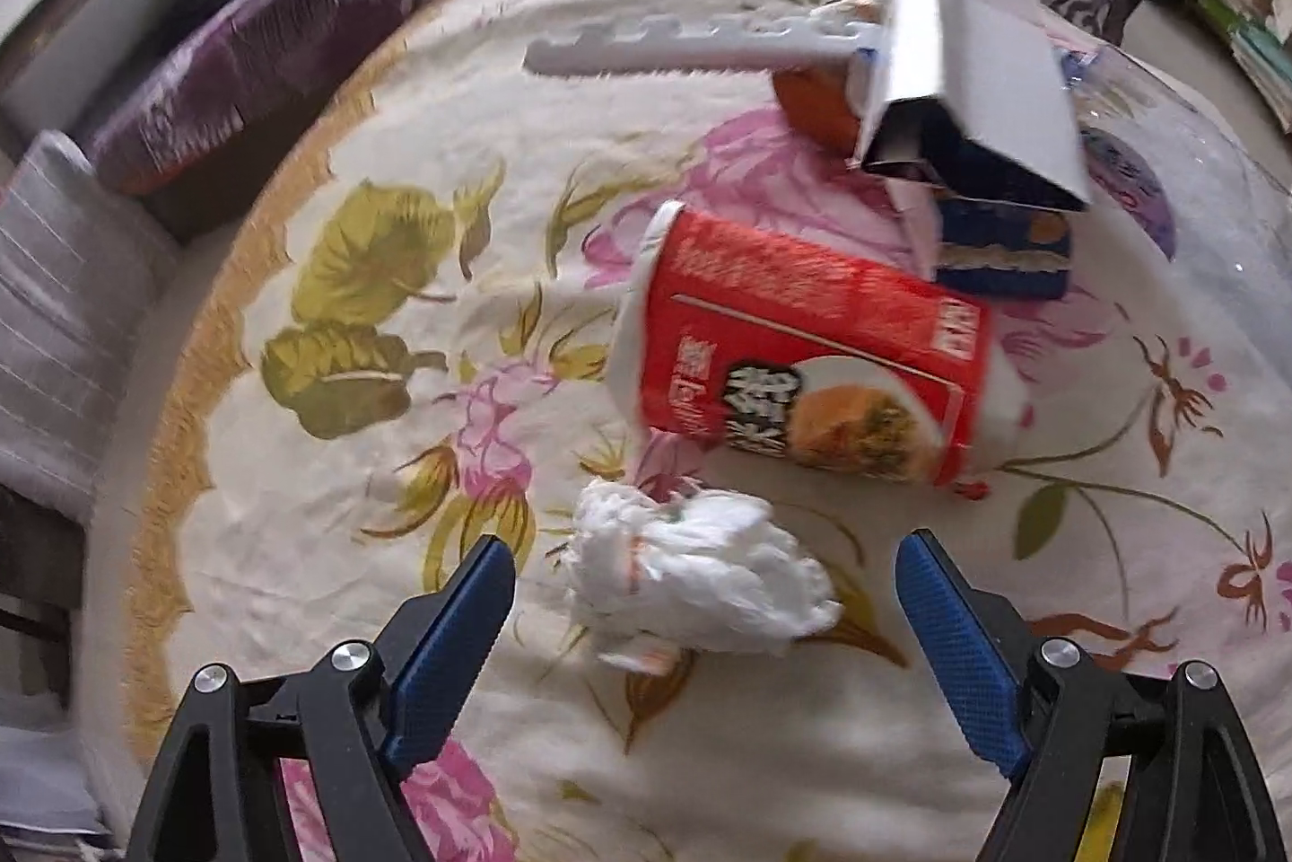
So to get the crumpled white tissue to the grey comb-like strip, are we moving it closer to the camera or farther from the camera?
farther

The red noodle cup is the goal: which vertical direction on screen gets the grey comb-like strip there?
down

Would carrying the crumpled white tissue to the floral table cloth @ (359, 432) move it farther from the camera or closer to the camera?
farther

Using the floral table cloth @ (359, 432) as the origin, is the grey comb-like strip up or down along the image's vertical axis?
up

